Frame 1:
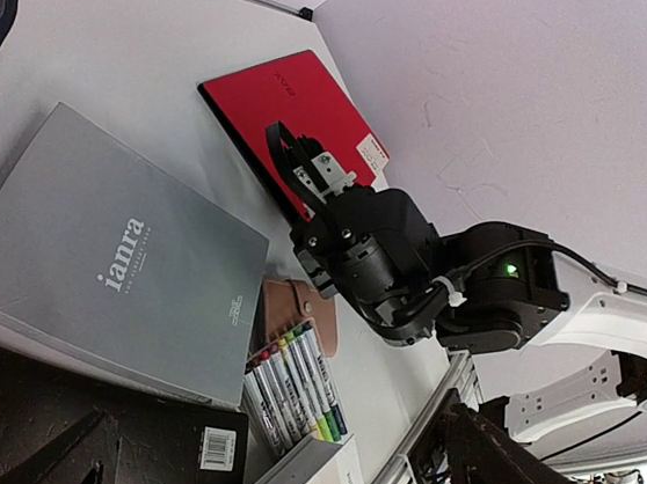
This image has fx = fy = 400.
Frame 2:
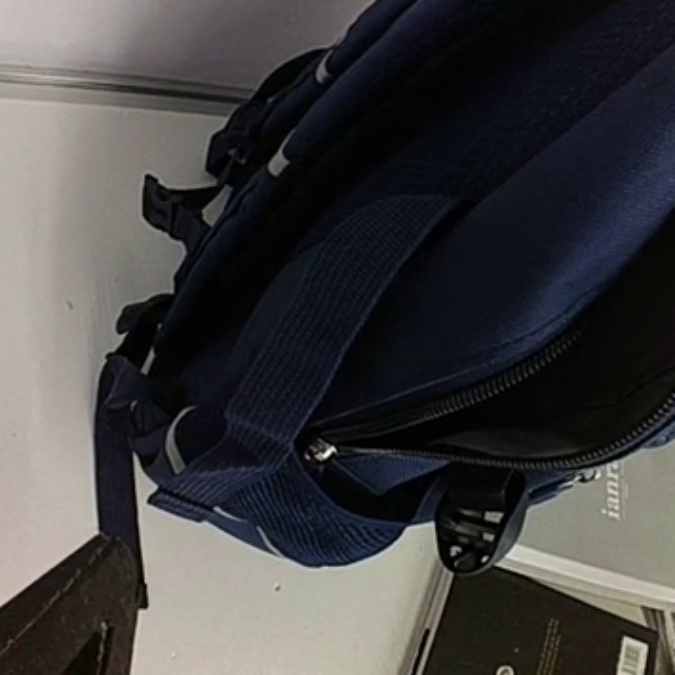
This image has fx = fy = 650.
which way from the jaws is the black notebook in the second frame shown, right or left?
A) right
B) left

A) right

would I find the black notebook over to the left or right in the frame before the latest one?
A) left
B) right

A) left

